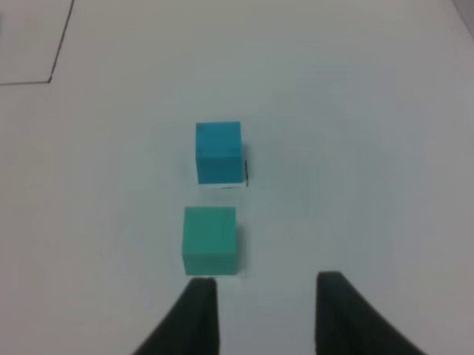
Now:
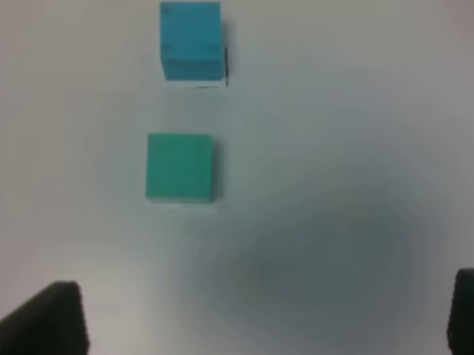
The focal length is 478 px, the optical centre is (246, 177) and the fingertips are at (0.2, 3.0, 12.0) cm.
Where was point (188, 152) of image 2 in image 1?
[217, 219]
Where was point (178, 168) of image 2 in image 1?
[208, 230]
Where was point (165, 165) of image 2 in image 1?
[198, 229]
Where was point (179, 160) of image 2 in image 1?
[209, 225]
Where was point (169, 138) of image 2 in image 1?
[202, 209]
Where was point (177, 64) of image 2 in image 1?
[208, 163]
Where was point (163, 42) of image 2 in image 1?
[197, 148]
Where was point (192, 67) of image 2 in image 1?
[219, 165]
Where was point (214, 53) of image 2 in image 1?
[235, 153]
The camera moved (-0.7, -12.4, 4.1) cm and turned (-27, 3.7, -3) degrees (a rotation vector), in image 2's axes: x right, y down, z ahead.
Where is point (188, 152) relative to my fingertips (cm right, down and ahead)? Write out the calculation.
In image 1: (217, 219)
Lens distortion: small
Corrected for the turn = (217, 219) rotated by (27, -3.7, 3) degrees = (186, -19)
Disparity in y = -19 - 152 = -171 px
Pixels from centre = -19 - 177 = -196 px
Depth = (focal length · move down - pixels from centre · move ahead) / disparity = (478 · (-12.4) - (-196) · 4.1) / (-171) = (-5927.2 - (-803.6)) / (-171) = -5123.6 / (-171) = 30.0 cm
Right of the camera = (x - centre x) · depth / focal length = (188 - 246) · 30.0 / 478 = -3.6 cm
Down from the camera = (y - centre y) · depth / focal length = (152 - 177) · 30.0 / 478 = -1.6 cm
From the fingertips = (right, down, depth) - fingertips = (-3.6, -1.6, 30.0) - (0.2, 3.0, 12.0) = (-3.8, -4.6, 18.0) cm
Would the fingertips close on that exact spot? no
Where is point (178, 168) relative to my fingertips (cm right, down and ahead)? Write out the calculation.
In image 1: (208, 230)
Lens distortion: small
Corrected for the turn = (208, 230) rotated by (27, -3.7, 3) degrees = (176, -7)
Disparity in y = -7 - 168 = -175 px
Pixels from centre = -7 - 177 = -184 px
Depth = (focal length · move down - pixels from centre · move ahead) / disparity = (478 · (-12.4) - (-184) · 4.1) / (-175) = (-5927.2 - (-754.4)) / (-175) = -5172.8 / (-175) = 29.6 cm
Right of the camera = (x - centre x) · depth / focal length = (178 - 246) · 29.6 / 478 = -4.2 cm
Down from the camera = (y - centre y) · depth / focal length = (168 - 177) · 29.6 / 478 = -0.6 cm
From the fingertips = (right, down, depth) - fingertips = (-4.2, -0.6, 29.6) - (0.2, 3.0, 12.0) = (-4.4, -3.6, 17.6) cm
Would the fingertips close on that exact spot? no
